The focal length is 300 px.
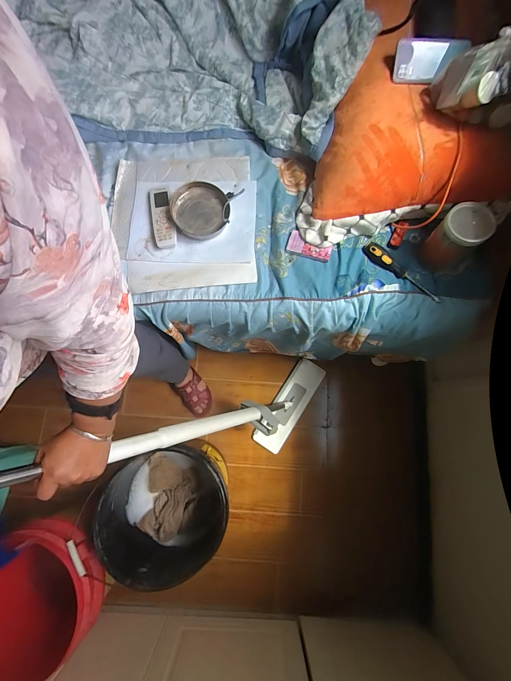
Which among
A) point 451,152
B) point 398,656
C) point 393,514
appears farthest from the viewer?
point 393,514

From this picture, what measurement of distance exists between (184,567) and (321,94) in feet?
3.83

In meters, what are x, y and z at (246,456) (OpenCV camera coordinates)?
(-0.032, 0.430, 1.100)

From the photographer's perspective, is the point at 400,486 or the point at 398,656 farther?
the point at 400,486

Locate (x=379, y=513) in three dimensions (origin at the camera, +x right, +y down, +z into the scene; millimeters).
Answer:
(419, 586, 1003)

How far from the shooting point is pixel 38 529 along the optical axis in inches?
29.05

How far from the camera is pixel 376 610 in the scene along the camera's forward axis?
920 mm

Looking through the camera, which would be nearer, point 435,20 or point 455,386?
point 435,20

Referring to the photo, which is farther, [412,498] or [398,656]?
[412,498]

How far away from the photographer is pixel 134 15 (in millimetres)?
746

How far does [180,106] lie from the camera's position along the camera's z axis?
76.3cm

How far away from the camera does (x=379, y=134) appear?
61.4cm

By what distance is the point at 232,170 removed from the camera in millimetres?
726

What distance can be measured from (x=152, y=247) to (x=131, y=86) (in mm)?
445

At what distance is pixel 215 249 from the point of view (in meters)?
0.70

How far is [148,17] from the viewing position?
749mm

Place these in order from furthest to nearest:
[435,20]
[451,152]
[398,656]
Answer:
[398,656], [435,20], [451,152]

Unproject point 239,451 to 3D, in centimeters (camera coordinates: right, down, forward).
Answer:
(-5.9, 41.3, 110.1)

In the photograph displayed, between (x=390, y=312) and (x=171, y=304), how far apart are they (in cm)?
49.9

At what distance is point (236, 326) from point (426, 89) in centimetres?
65.5

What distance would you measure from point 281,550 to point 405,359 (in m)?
0.78

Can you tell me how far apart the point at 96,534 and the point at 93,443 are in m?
0.46

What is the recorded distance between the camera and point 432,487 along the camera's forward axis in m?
1.00
